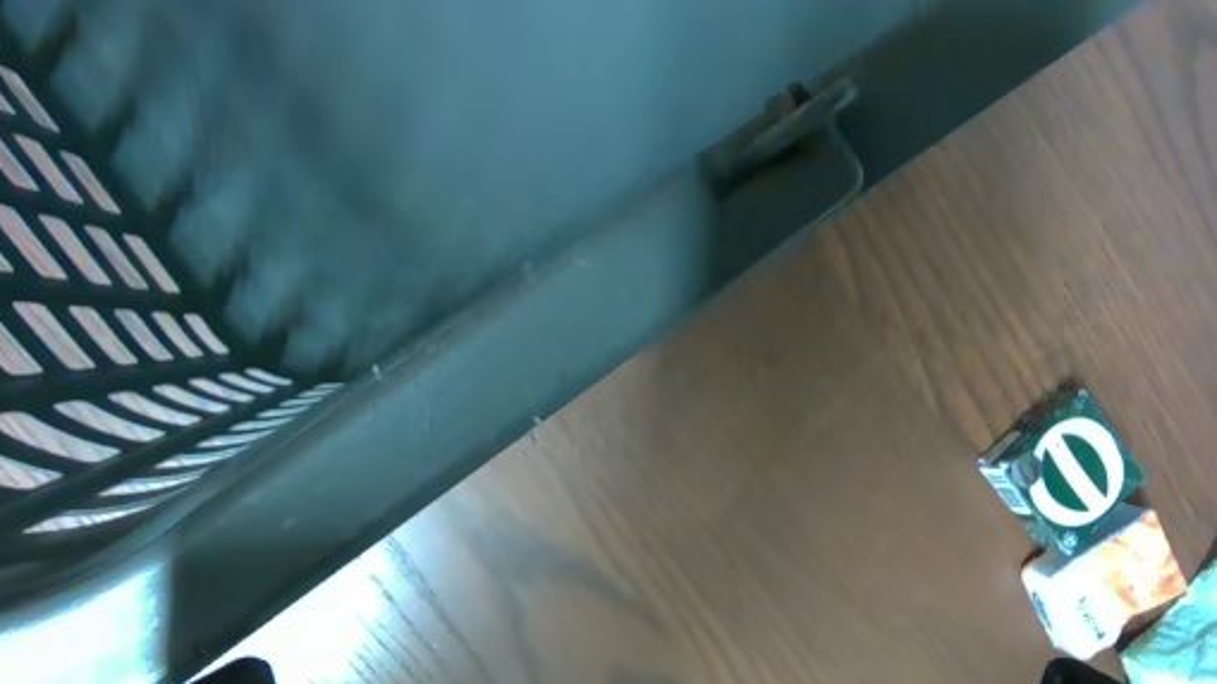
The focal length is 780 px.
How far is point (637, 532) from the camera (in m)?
0.38
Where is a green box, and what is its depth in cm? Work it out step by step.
Pixel: (1060, 467)
Edges: (1024, 417), (1108, 530)
Apparent size = √((1108 - 1024)² + (530 - 417)²) = 141 px
Real size ≈ 7.4 cm
Depth = focal length · real size / apparent size = 780 · 7.4 / 141 = 40.9 cm
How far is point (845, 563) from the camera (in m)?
0.41
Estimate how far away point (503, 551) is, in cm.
37.2
